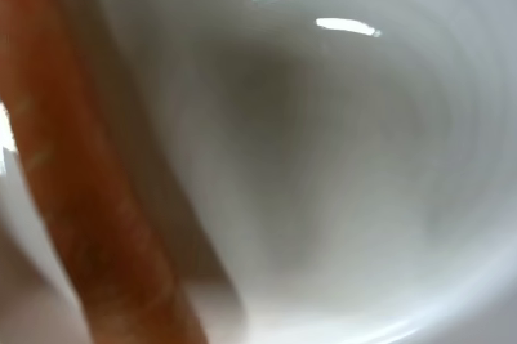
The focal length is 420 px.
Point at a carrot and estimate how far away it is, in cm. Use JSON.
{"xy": [143, 325], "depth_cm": 10.5}
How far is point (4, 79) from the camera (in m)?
0.08
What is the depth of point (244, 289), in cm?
13.4
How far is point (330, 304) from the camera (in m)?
0.14
